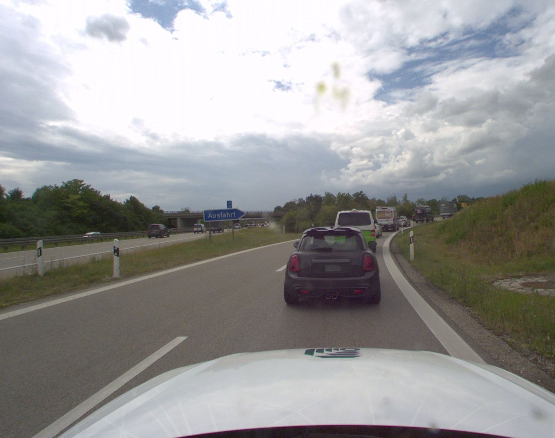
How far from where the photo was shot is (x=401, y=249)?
1475 cm

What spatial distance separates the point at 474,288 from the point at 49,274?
11805 mm

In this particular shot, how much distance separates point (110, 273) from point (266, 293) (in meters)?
6.22

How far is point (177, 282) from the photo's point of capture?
30.2 feet

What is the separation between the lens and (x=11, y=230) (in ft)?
178

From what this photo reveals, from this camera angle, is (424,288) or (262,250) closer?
(424,288)

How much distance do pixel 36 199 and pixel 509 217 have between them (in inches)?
3291

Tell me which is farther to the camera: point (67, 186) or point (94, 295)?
point (67, 186)

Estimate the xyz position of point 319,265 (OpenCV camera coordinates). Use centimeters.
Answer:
(78, 81, 589)

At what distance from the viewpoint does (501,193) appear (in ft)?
71.2

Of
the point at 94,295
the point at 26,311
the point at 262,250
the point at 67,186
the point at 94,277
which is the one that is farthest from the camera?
the point at 67,186

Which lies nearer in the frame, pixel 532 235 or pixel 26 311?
pixel 26 311

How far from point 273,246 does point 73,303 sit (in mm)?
13882

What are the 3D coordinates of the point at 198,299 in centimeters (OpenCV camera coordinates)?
(-152, 160, 716)

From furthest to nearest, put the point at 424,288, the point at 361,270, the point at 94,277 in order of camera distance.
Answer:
1. the point at 94,277
2. the point at 424,288
3. the point at 361,270

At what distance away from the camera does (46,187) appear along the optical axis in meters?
71.4

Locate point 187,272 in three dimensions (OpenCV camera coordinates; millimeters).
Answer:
(-2607, 1613, 10791)

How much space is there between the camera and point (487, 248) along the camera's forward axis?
12791mm

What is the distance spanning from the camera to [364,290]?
18.2ft

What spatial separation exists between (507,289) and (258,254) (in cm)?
1105

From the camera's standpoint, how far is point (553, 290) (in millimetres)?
5937

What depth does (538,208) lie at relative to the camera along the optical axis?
12451mm

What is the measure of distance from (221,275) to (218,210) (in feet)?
64.4
